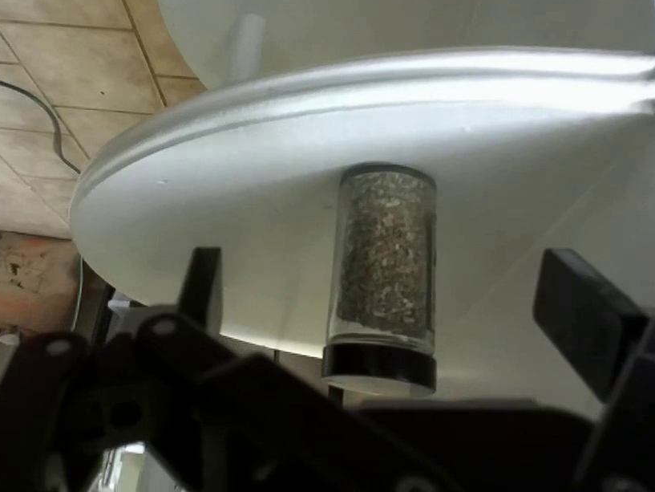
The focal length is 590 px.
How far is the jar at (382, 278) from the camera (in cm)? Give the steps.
Real size: about 4.1 cm
Endpoints: (332, 275), (433, 283)
Apparent size = sqrt((433 - 332)^2 + (283 - 275)^2) = 101 px
Distance = focal length * real size / apparent size = 590 * 4.1 / 101 = 24.0 cm
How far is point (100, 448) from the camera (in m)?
0.114
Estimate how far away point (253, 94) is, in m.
0.235
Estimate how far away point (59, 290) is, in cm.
253.6
